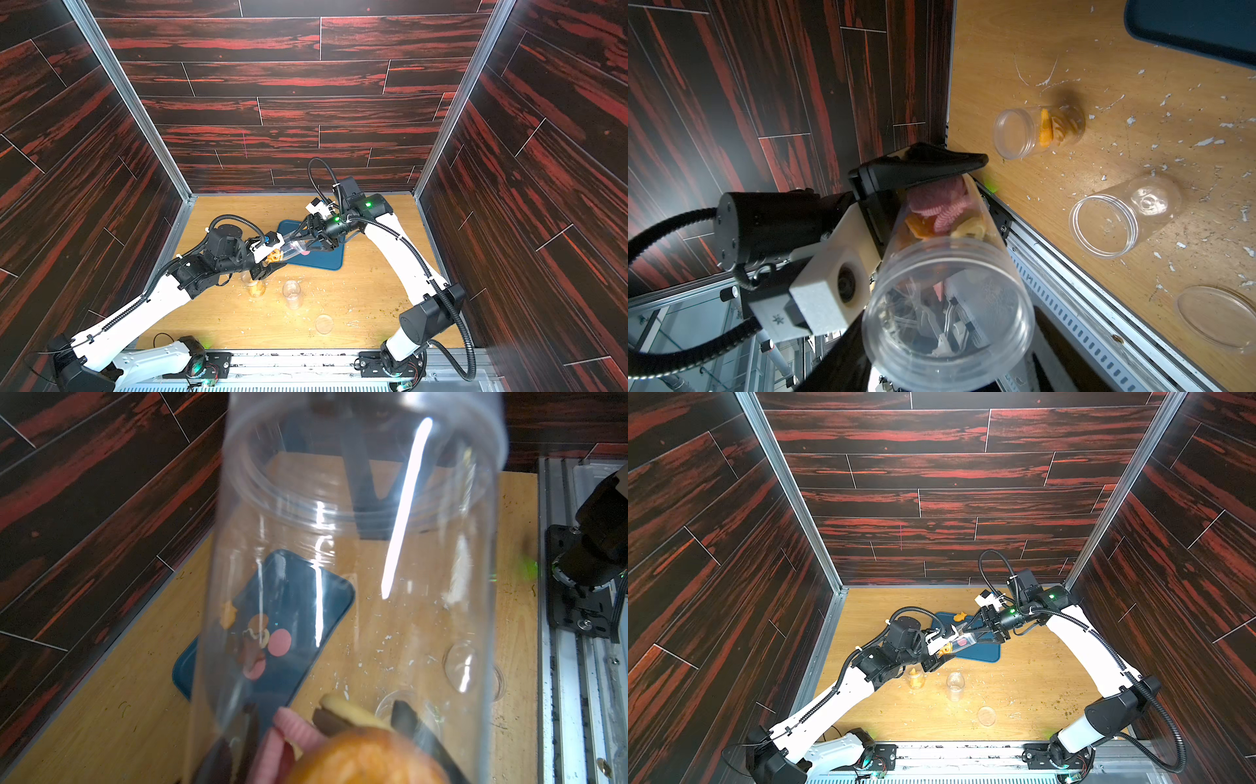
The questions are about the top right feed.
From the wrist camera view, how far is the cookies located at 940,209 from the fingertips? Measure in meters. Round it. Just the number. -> 0.06
